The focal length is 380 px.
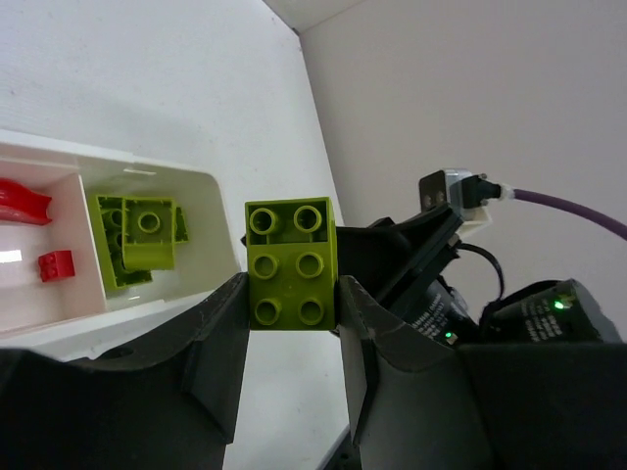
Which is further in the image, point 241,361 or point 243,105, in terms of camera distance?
point 243,105

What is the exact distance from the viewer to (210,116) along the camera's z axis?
427 mm

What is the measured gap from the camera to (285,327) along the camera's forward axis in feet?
0.457

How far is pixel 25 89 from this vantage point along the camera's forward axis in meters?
0.248

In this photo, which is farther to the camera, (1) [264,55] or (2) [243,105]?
(1) [264,55]

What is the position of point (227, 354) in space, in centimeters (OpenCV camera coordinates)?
(-2.3, 3.0, 10.0)

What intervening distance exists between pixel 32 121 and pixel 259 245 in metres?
0.209

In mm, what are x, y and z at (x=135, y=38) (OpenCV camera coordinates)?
(-166, -186, 350)

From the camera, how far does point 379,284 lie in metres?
0.228

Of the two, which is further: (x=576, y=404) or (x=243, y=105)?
(x=243, y=105)

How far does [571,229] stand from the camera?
0.624 m

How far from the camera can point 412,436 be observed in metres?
0.055

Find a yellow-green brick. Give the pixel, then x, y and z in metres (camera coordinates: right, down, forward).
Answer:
(290,262), at (-0.009, 0.008, 0.141)

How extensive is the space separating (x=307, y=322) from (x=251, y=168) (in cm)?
37.1

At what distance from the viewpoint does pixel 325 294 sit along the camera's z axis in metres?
0.138

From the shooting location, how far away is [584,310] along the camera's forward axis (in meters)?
0.210

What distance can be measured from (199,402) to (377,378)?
0.036 metres

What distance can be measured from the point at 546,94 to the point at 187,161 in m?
0.595
